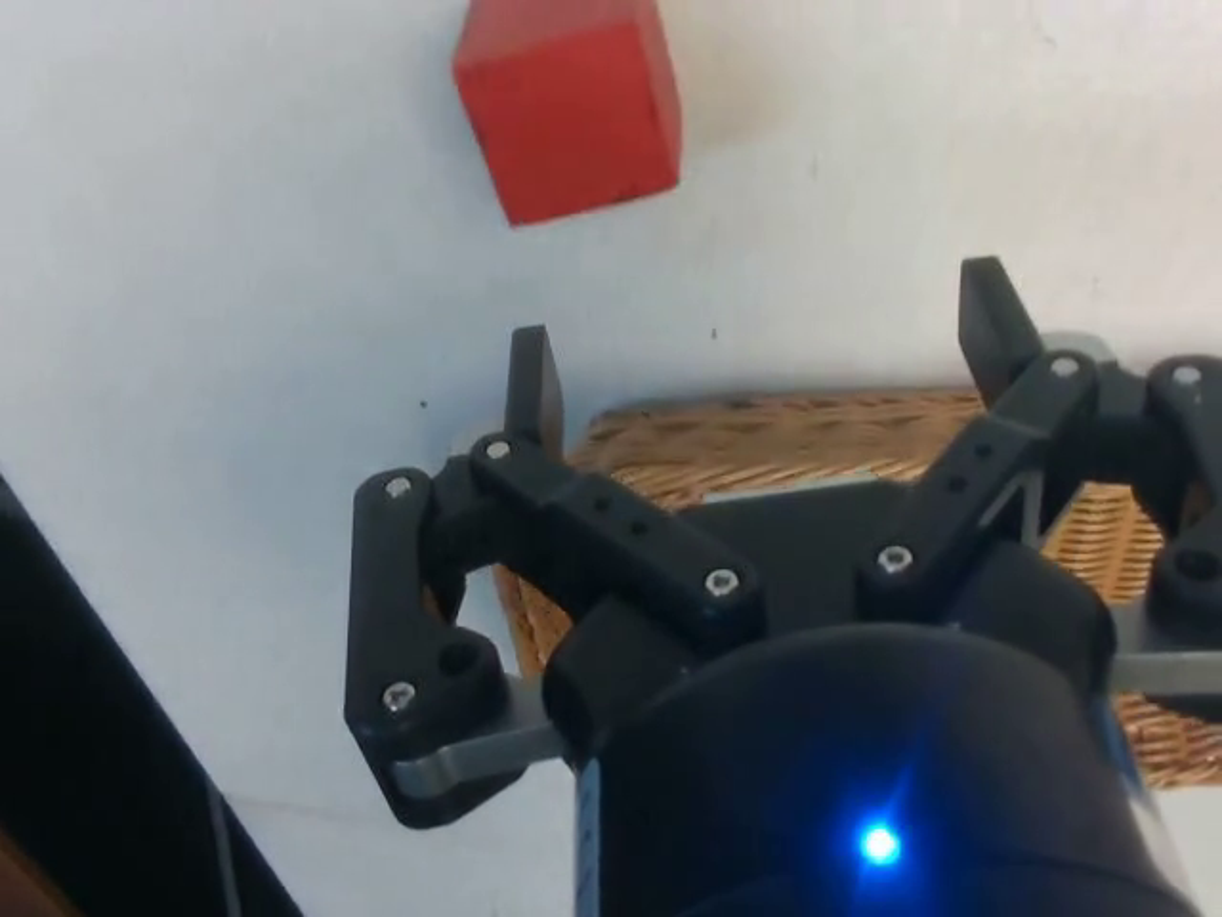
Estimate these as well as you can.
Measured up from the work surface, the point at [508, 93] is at 0.051 m.
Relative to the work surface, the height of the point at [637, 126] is 0.051 m.
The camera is 0.334 m above the work surface.
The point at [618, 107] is 0.050 m above the work surface.
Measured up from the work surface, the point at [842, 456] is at 0.057 m.
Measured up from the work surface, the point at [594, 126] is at 0.051 m.
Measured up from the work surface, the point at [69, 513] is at 0.000 m.
